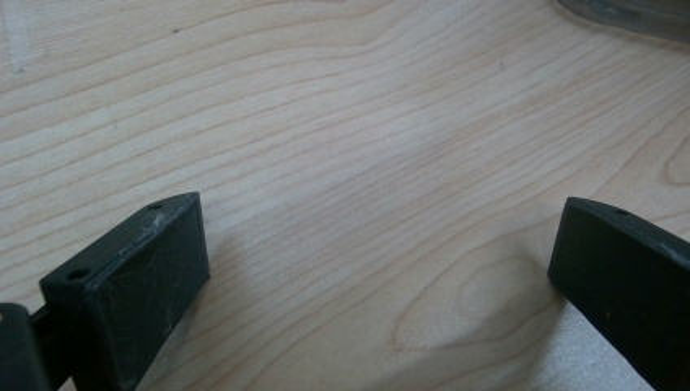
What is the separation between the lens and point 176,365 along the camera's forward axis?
87 mm

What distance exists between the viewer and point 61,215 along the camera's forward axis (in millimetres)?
103

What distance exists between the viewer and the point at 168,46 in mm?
131

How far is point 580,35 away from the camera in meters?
0.136

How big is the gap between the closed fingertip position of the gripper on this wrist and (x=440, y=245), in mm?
23

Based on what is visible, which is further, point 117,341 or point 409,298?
point 409,298

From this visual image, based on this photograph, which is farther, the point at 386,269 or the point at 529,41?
the point at 529,41

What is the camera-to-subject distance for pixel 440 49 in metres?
0.132

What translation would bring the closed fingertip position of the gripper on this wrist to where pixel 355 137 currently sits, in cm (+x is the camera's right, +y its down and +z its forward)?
(-0.6, -2.6, 0.2)

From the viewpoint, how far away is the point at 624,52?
13.2 cm

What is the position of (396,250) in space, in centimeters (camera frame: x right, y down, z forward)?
(1.4, 1.5, 10.0)

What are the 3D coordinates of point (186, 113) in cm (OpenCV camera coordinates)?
(-5.4, -2.8, 11.9)

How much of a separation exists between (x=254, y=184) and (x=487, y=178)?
72mm

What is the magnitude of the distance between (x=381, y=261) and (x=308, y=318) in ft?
0.081

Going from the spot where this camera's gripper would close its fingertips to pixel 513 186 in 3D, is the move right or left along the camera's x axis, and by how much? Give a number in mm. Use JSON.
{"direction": "right", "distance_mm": 42}

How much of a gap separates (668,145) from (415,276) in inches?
3.80

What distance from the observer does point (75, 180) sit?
10.7 cm

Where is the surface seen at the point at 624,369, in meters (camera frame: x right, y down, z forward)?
(0.069, 0.043, 0.087)

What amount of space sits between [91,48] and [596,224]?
0.551 ft

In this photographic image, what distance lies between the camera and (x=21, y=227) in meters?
0.101

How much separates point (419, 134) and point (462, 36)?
0.050m

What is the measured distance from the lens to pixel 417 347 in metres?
0.089

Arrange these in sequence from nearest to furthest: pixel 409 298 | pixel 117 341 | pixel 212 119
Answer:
1. pixel 117 341
2. pixel 409 298
3. pixel 212 119

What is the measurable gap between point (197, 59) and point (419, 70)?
81 mm

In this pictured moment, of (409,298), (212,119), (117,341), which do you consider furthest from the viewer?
(212,119)

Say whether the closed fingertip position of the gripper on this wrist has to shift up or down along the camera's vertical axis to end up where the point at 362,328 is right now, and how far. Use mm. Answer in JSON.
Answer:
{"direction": "down", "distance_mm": 27}
